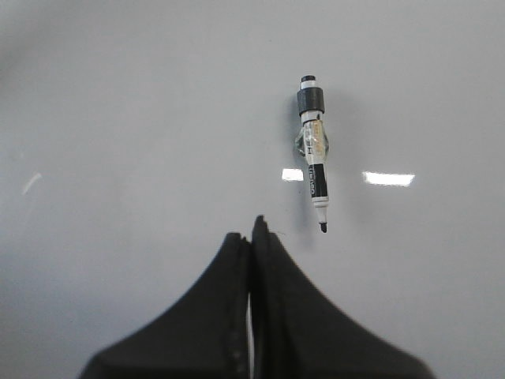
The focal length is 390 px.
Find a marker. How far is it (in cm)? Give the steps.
Location: (311, 142)
Edges: (304, 77), (321, 230)
Size in the image = √((321 - 304)² + (230 - 77)²) = 154 px
Physical size ≈ 13.8 cm
Distance = focal length × physical size / size in the image = 390 × 13.8 / 154 = 34.9 cm
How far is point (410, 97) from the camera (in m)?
0.370
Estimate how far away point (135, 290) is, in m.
0.351
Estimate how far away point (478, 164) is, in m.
0.363
